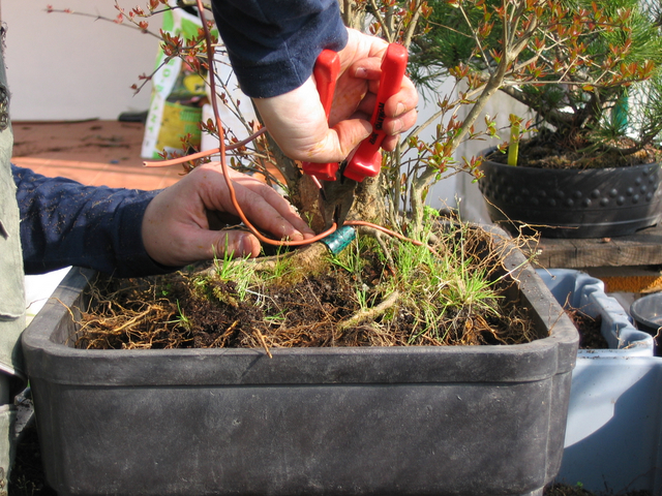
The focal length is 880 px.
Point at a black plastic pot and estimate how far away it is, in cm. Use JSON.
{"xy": [573, 199], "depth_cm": 124.9}
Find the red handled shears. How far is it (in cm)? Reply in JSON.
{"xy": [368, 149], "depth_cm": 75.6}
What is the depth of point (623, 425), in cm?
92.6
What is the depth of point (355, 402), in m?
0.671
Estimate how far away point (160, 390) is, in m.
0.673
